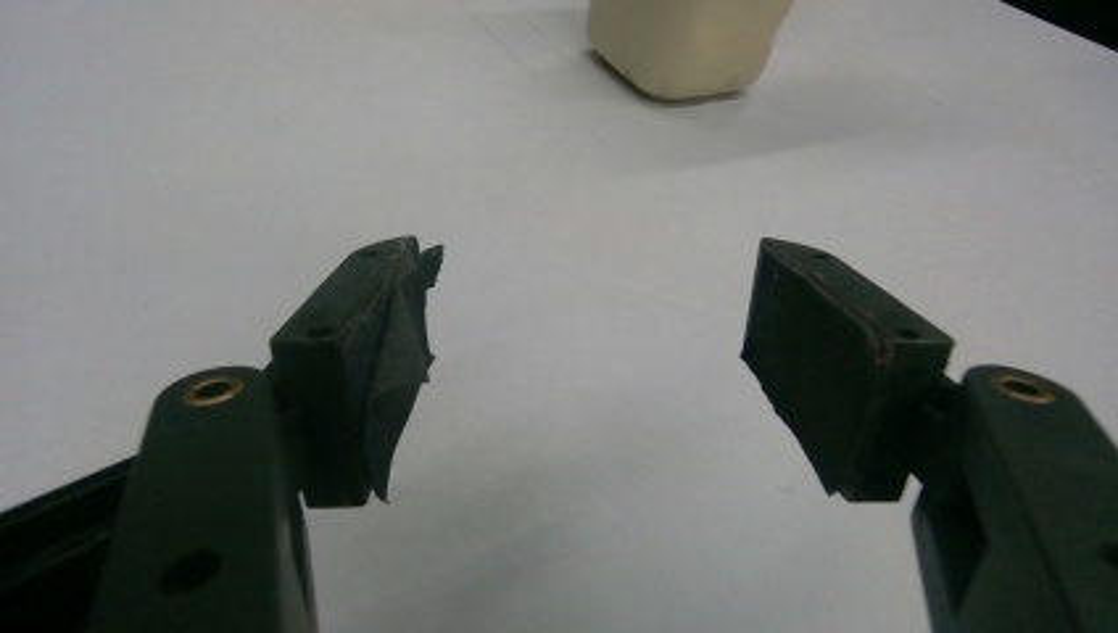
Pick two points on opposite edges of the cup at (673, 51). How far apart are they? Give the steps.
Real size ≈ 9.1 cm
Endpoints: (594, 51), (771, 51)
Apparent size = 771 − 594 = 177 px
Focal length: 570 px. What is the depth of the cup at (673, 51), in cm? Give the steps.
Distance from the camera = focal length × real size / apparent size = 570 × 9.1 / 177 = 29.3 cm
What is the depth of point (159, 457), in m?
0.063
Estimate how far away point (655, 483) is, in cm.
14.9
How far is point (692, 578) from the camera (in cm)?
13.4
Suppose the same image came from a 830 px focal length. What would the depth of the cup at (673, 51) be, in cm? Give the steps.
Distance from the camera = focal length × real size / apparent size = 830 × 9.1 / 177 = 42.7 cm
